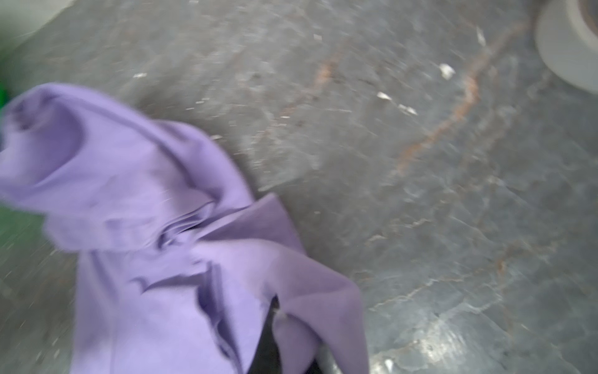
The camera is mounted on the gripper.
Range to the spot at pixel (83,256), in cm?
approx. 23.0 cm
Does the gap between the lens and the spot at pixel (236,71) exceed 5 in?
yes
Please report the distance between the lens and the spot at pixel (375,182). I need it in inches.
approx. 6.5 in
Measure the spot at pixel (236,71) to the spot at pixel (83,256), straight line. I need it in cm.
approx. 25.2 cm
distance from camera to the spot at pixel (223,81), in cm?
approx. 22.4 cm
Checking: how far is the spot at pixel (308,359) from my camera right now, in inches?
approx. 2.4 in
